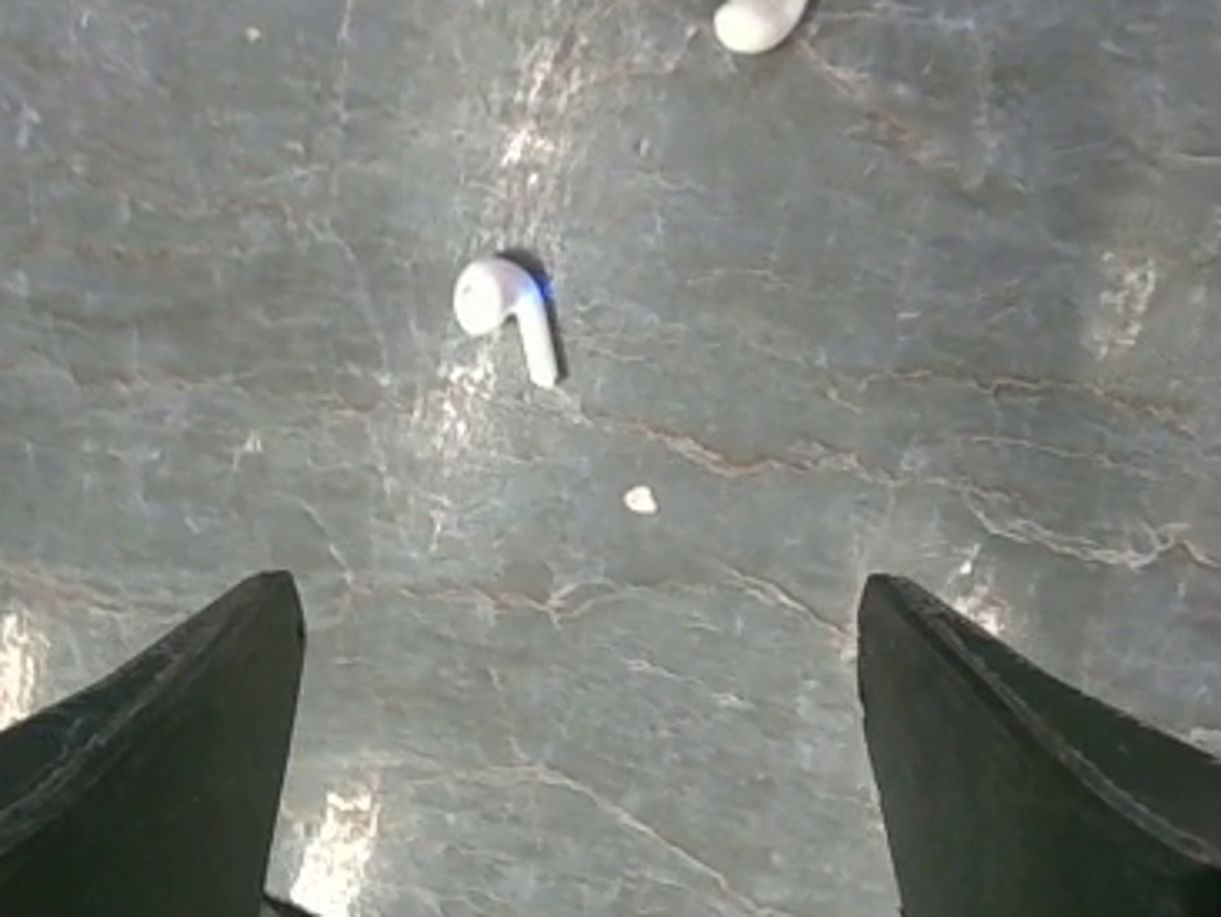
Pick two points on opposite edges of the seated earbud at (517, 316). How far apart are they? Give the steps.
Real span: about 2.4 cm
Edge pixels: (462, 276), (554, 343)
Span in pixels = sqrt((554 - 462)^2 + (343 - 276)^2) = 114 px
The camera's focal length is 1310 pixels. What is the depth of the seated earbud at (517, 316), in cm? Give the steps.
Depth = focal length * real span / span in pixels = 1310 * 2.4 / 114 = 27.6 cm
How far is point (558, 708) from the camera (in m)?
0.314
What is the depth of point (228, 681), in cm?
11.9
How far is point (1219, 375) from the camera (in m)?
0.252
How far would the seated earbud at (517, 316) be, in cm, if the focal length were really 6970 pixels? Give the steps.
Depth = focal length * real span / span in pixels = 6970 * 2.4 / 114 = 146.7 cm
